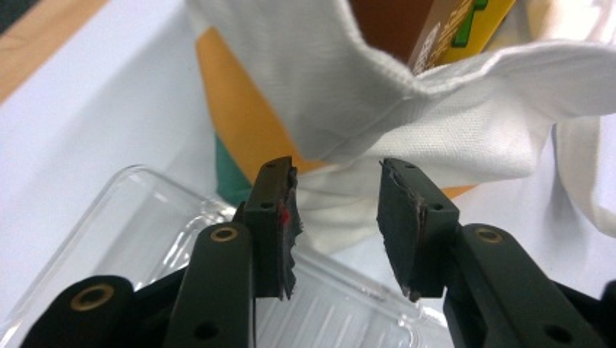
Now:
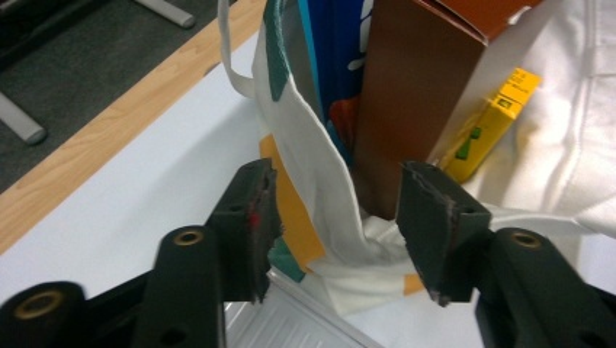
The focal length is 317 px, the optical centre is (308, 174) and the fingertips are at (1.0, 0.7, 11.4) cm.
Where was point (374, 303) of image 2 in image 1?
[360, 237]
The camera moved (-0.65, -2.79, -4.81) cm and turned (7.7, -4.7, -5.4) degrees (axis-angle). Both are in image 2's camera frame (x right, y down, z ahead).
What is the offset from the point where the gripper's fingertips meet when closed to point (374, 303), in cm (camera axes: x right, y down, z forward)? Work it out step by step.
In image 1: (360, 237)
Lens distortion: small, but the parallax is too slight for a reliable depth
Estimated depth ≈ 22.9 cm
Right of the camera = (x − centre x) × depth / focal length = (374 − 308) × 22.9 / 317 = 4.8 cm
Down from the camera = (y − centre y) × depth / focal length = (303 − 174) × 22.9 / 317 = 9.3 cm
From the fingertips = (right, down, depth) − fingertips = (4.8, 9.3, 22.9) − (1.0, 0.7, 11.4) = (3.8, 8.6, 11.5) cm
Between the fingers? no
